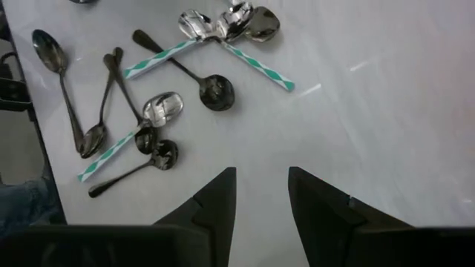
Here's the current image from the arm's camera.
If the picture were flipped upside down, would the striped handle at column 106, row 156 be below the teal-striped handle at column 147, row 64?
no
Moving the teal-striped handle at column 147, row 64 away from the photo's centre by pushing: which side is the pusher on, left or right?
right
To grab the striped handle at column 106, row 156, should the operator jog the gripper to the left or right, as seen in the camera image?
left
